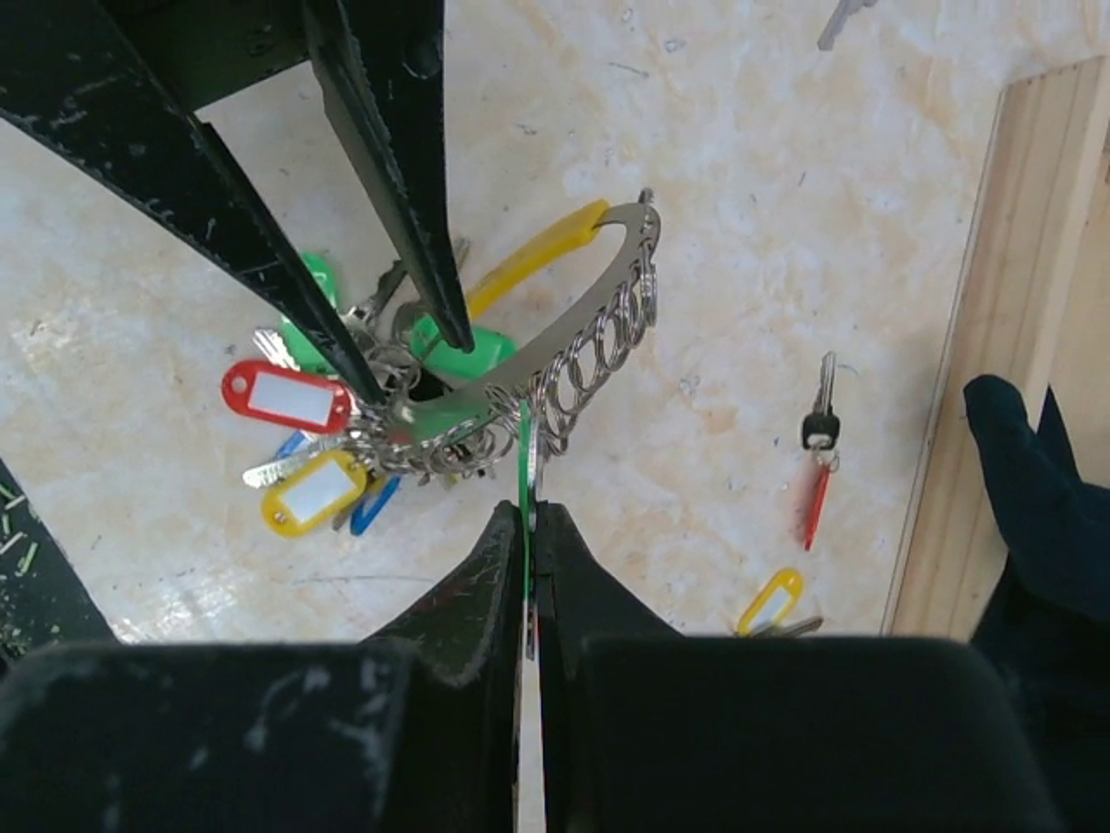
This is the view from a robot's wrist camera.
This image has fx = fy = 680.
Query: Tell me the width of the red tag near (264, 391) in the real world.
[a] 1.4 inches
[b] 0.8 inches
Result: b
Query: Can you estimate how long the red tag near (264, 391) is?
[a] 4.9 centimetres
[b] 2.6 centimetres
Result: a
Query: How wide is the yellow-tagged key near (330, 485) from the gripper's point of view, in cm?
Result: 2.1 centimetres
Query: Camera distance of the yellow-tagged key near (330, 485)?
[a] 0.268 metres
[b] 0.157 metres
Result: a
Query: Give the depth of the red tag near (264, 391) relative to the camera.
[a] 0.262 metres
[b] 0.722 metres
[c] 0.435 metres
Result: a
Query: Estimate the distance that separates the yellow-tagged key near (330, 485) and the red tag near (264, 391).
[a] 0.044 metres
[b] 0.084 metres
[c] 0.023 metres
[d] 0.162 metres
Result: a
